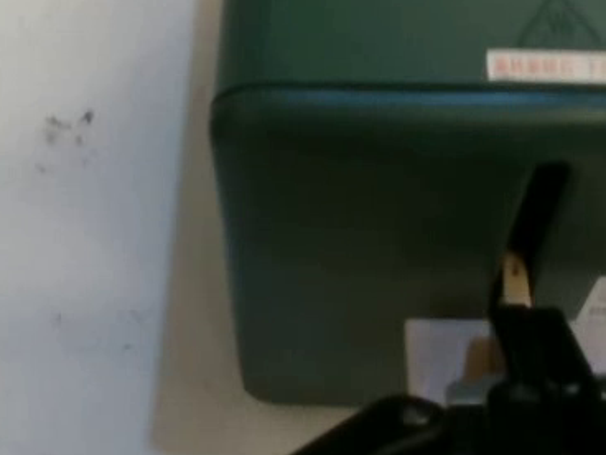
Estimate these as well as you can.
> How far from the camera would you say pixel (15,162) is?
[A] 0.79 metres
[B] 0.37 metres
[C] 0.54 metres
B
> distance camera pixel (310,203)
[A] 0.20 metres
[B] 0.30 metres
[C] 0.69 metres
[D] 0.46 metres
A
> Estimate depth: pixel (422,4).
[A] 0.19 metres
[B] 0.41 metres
A
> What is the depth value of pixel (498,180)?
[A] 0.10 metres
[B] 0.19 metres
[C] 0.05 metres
B
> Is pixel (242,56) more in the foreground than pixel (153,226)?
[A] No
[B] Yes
B
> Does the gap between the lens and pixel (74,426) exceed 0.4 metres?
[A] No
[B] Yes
A
